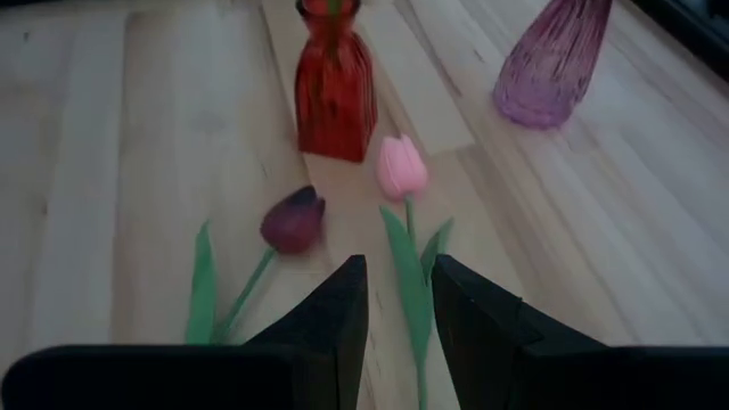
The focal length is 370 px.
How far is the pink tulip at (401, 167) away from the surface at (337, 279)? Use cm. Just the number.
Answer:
17.6
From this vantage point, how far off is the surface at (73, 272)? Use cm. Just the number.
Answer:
23.3
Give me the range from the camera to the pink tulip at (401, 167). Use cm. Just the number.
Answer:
25.3
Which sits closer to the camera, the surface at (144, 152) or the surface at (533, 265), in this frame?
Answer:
surface at (533, 265)
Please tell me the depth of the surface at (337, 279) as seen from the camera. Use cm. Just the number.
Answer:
8.5
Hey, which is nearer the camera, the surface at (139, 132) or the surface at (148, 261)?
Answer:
surface at (148, 261)
